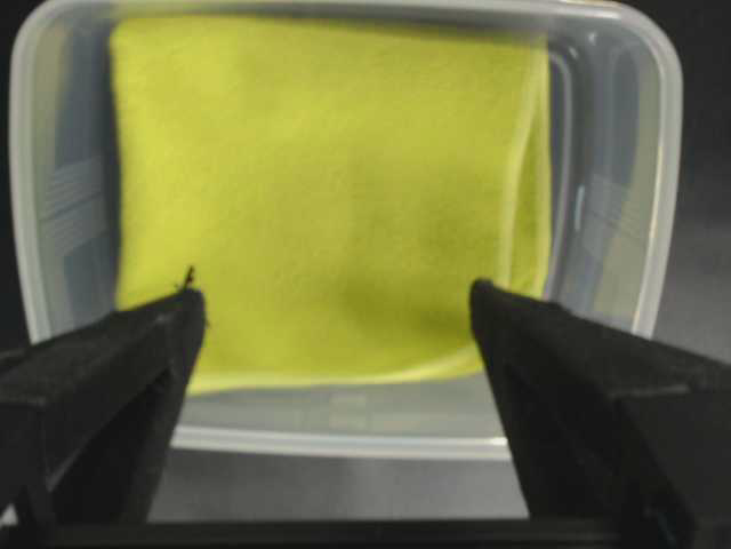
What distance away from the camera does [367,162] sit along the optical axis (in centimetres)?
25.4

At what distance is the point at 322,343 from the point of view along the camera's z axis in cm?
27.0

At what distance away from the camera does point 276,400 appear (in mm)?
269

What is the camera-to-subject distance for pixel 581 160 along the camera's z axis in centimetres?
28.4

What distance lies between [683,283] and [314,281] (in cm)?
16.1

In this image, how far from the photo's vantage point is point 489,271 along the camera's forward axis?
263 millimetres

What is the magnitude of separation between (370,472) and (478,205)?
0.421 ft

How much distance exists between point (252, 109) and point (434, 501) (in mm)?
182

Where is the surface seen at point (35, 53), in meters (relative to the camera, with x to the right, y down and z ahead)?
(-0.096, -0.065, 0.218)

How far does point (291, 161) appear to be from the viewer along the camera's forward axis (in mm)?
255

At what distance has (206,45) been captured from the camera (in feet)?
0.804

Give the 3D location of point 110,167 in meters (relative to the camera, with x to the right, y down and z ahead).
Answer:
(-0.089, -0.038, 0.267)

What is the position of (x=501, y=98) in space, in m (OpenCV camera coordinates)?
(0.051, -0.059, 0.249)

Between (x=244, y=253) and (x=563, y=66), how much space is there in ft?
0.456

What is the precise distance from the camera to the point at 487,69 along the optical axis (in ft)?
0.810

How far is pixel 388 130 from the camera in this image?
25.1 cm

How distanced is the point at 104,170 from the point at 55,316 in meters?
0.057

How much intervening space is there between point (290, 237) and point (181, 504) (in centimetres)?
14.0
